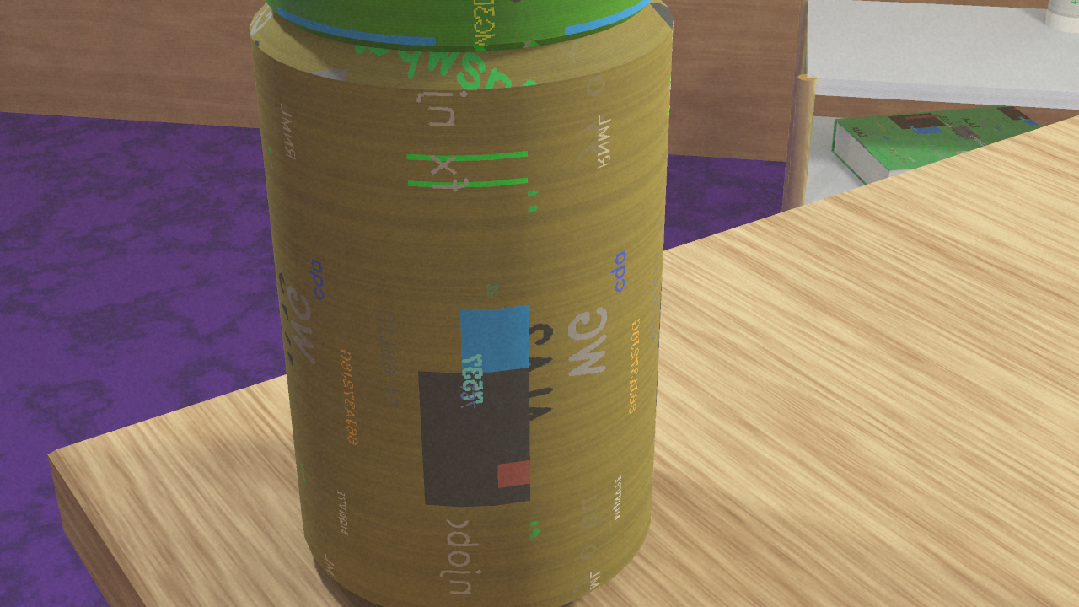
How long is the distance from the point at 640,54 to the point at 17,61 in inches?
118.90

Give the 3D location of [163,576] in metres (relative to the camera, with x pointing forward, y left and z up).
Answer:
(0.330, 0.089, -0.065)

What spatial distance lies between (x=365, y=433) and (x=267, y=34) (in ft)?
0.27

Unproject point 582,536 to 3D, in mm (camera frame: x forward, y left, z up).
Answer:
(306, -10, -51)

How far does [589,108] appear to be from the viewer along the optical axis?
0.26 m

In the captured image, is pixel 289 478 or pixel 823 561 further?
pixel 289 478

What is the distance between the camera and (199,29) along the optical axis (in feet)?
9.54

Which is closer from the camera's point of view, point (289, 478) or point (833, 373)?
point (289, 478)

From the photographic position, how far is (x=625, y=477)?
0.31m

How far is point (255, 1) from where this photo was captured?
285.5 centimetres

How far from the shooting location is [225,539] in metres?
0.34

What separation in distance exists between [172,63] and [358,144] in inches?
111.79

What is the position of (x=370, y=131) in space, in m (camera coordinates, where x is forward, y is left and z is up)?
(0.254, 0.031, 0.031)

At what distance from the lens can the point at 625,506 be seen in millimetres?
314

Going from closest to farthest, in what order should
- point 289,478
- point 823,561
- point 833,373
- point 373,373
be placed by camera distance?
point 373,373 → point 823,561 → point 289,478 → point 833,373

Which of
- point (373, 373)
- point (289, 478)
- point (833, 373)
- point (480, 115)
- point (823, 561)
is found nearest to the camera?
point (480, 115)

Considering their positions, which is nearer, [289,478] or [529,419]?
[529,419]

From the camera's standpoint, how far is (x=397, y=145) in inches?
10.01

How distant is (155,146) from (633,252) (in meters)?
2.77

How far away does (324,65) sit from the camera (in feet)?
0.84

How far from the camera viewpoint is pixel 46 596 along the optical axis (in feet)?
5.49

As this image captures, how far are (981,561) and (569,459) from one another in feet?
0.36

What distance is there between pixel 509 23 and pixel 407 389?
0.08 metres
